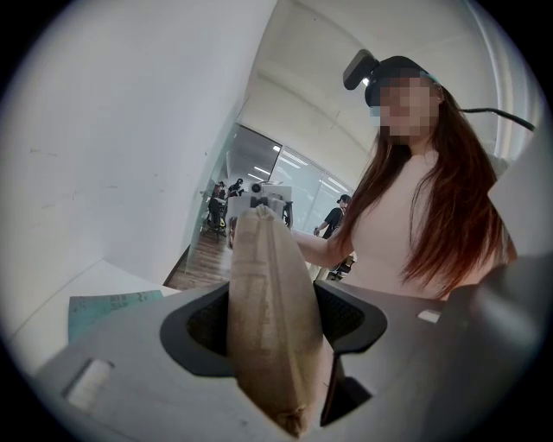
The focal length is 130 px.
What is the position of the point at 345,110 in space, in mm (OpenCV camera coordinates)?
(1365, -2123, 1933)

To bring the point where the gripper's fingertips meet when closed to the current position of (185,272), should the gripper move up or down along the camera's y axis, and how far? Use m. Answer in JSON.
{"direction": "down", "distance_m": 0.701}

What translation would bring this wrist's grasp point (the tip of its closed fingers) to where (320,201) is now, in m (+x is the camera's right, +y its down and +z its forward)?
(1.102, -0.480, 2.956)

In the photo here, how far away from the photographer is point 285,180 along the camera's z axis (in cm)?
269.1

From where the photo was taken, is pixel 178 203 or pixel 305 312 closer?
pixel 305 312

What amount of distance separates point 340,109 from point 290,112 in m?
1.003

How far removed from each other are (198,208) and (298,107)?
8.819ft

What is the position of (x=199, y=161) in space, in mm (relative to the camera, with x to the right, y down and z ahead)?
(-724, -552, 1076)

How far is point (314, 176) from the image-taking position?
2.827m

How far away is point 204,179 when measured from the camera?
1448mm

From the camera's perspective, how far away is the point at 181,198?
0.977 metres

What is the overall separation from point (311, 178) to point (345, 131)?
1.431m

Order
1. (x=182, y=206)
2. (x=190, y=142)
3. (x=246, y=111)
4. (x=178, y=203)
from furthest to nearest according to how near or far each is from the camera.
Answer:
(x=246, y=111), (x=182, y=206), (x=178, y=203), (x=190, y=142)

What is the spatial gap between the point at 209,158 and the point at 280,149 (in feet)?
5.089

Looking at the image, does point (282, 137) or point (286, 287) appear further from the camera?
point (282, 137)

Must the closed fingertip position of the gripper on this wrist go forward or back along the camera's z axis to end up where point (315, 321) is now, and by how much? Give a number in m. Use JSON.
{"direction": "back", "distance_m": 0.046}

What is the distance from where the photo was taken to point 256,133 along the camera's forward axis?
2266 millimetres

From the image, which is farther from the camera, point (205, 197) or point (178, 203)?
point (205, 197)

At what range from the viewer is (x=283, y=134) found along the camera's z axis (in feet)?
7.681

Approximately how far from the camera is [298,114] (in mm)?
2234

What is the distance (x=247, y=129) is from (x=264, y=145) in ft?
1.495

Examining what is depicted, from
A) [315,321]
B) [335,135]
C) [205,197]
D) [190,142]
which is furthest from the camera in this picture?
[335,135]

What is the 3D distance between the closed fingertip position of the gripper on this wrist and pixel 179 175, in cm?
102.8

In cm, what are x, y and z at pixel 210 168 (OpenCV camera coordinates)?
(-81.9, -63.4, 148.4)

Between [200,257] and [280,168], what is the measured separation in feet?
7.536

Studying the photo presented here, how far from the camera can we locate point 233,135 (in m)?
2.060

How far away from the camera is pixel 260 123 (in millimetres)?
2169
